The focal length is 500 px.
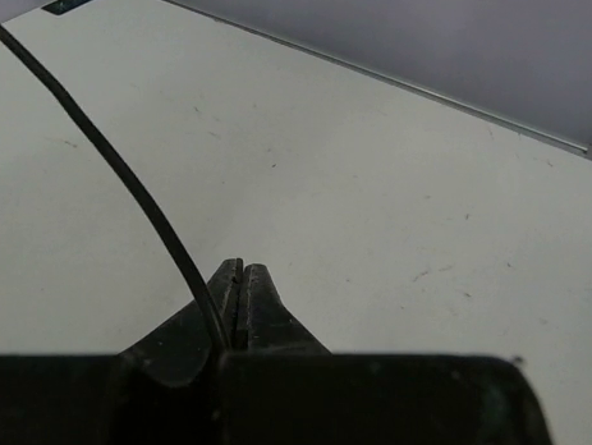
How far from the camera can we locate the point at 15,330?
323 mm

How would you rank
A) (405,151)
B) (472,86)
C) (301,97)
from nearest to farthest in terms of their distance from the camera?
(405,151) < (301,97) < (472,86)

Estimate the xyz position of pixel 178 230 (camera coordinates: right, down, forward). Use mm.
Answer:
(-94, 7, 396)

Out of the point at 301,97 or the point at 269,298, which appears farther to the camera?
the point at 301,97

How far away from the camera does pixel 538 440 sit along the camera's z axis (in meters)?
0.033

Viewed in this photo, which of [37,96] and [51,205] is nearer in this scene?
[51,205]

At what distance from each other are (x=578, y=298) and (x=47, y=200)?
42.9cm

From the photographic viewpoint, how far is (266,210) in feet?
1.384

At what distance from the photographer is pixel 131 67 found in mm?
540

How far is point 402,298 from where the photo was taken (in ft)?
1.242

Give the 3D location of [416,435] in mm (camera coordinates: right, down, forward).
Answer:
(8, 13, 32)

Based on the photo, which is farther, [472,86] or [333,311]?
[472,86]

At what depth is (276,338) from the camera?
8.8 cm

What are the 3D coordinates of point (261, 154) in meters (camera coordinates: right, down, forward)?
(-0.033, -0.064, 0.468)

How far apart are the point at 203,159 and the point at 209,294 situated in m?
0.356

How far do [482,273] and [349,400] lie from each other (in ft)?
1.306

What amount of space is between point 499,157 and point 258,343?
0.472 m

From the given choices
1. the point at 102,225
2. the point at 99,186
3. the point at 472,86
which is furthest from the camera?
the point at 472,86

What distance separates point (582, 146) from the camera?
561 mm

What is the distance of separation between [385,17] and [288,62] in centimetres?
12.7

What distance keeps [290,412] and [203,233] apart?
373 mm

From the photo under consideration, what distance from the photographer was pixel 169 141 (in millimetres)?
465

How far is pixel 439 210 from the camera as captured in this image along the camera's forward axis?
1.460 feet
